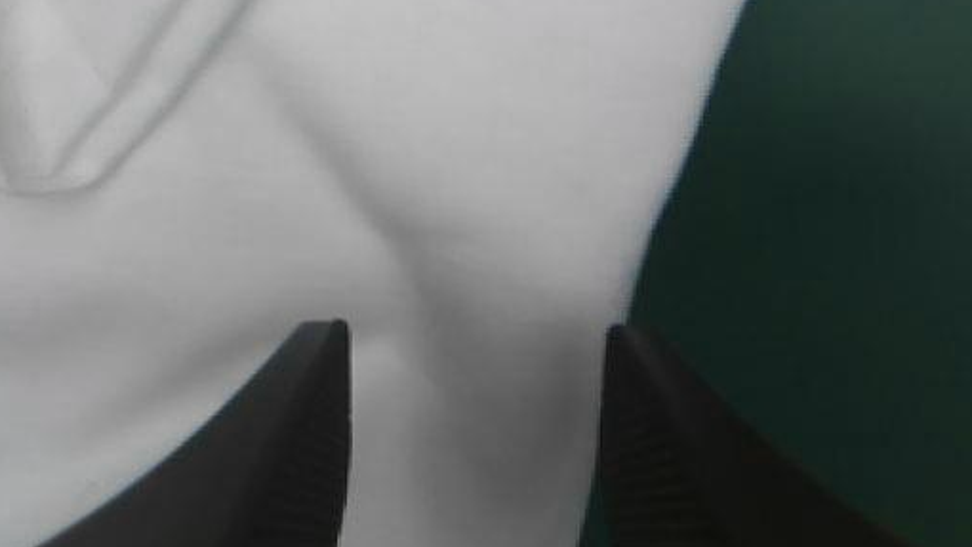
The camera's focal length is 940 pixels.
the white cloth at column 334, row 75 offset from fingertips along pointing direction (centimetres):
5.8
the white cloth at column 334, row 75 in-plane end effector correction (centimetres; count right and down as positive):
(-2.5, -2.6)
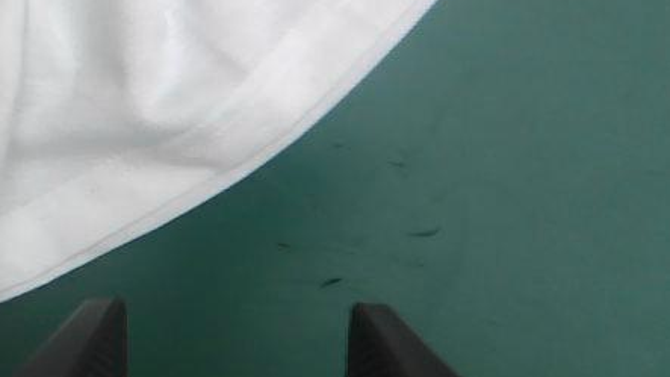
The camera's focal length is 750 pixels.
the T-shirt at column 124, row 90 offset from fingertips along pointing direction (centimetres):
11.0
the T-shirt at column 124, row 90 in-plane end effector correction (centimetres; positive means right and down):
(-3.2, -1.5)
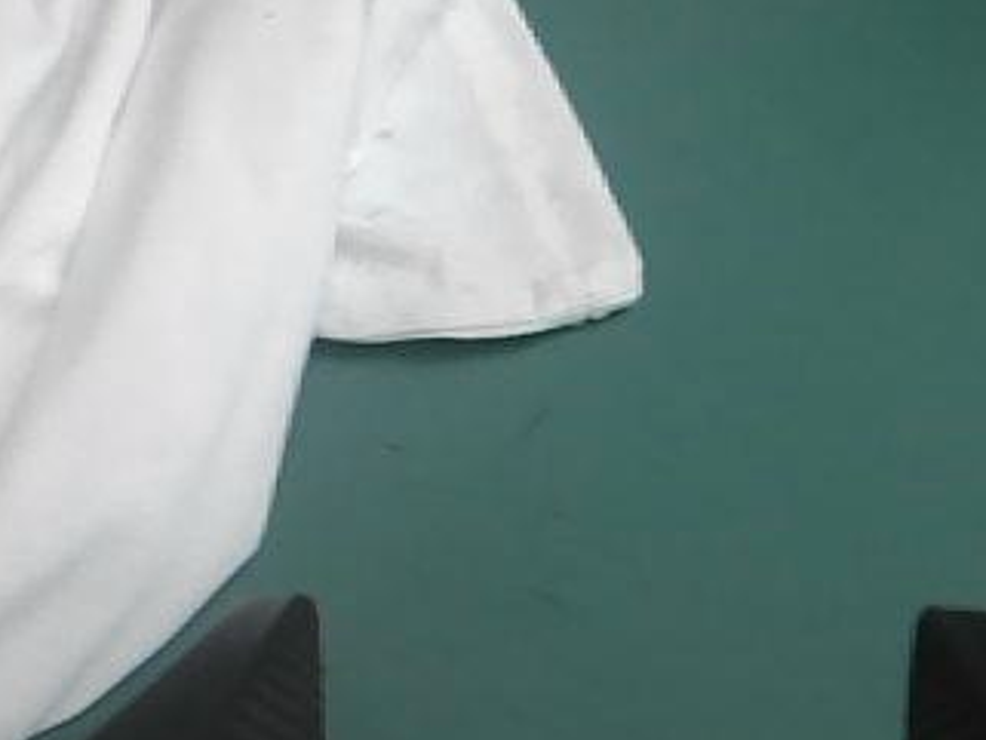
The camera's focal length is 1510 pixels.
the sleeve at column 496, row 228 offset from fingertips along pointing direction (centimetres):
27.6
